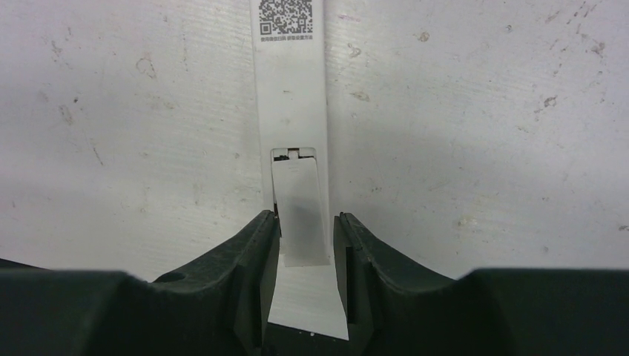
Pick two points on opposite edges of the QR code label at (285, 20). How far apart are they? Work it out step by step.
Real size ≈ 2.5 cm
Edges: (259, 20), (312, 20)
Apparent size = 312 − 259 = 53 px
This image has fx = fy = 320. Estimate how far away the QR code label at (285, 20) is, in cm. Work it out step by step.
Distance = focal length × real size / apparent size = 320 × 2.5 / 53 = 15.1 cm
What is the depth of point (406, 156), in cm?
18.5
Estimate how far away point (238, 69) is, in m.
0.179
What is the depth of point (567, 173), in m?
0.182
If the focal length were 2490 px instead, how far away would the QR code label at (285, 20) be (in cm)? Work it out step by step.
Distance = focal length × real size / apparent size = 2490 × 2.5 / 53 = 117.5 cm
